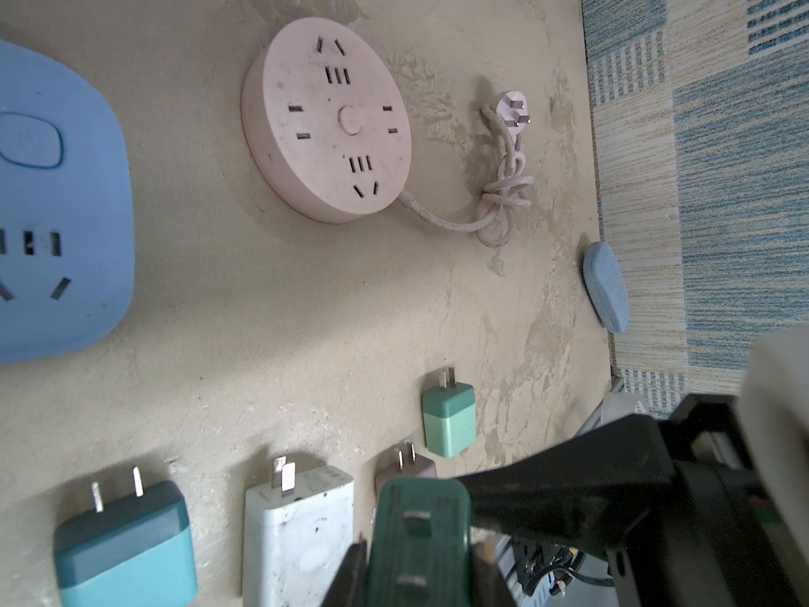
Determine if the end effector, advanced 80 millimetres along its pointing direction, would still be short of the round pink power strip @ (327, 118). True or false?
True.
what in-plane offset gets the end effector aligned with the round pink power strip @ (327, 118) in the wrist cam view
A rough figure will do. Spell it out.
Left by fifty millimetres; up by eighty-eight millimetres.
